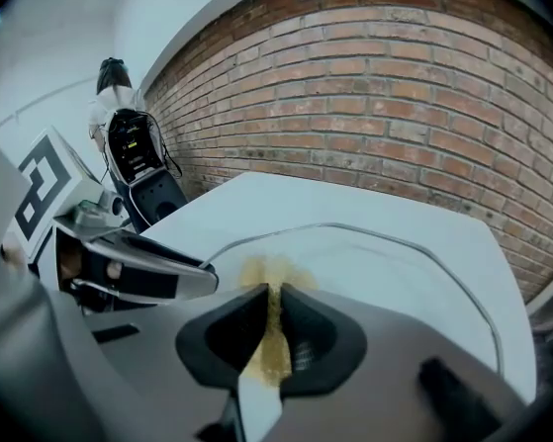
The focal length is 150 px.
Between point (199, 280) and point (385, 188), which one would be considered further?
point (385, 188)

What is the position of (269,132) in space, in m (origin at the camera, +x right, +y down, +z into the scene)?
(-0.028, -0.368, 0.565)

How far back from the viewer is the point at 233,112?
59.2 centimetres

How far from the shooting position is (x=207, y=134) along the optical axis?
777mm

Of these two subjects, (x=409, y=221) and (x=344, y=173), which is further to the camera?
(x=344, y=173)

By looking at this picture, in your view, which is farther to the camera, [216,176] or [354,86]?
[216,176]

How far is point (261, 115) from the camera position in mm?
534

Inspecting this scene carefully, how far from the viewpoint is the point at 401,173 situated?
1.270 feet

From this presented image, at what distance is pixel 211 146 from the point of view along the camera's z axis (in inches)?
32.12

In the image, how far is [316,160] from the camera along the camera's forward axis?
529mm

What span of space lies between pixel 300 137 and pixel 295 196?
275 mm

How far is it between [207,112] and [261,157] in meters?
0.448

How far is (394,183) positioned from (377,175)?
63 millimetres

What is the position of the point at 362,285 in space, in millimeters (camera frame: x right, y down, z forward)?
(119, 90, 184)

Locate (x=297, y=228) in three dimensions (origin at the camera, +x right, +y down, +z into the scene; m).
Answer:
(0.041, 0.016, 0.292)

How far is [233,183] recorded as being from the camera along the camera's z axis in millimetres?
499

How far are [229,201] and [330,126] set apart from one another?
40.9cm

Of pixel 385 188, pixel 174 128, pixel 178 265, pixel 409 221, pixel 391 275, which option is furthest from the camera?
pixel 174 128

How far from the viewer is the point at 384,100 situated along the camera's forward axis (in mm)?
298

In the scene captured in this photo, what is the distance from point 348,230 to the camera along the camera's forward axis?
27.1 cm

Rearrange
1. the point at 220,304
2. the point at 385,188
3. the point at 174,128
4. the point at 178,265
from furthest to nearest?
the point at 174,128, the point at 385,188, the point at 178,265, the point at 220,304

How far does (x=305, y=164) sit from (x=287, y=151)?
0.092m

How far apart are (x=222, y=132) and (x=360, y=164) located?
2.289 feet
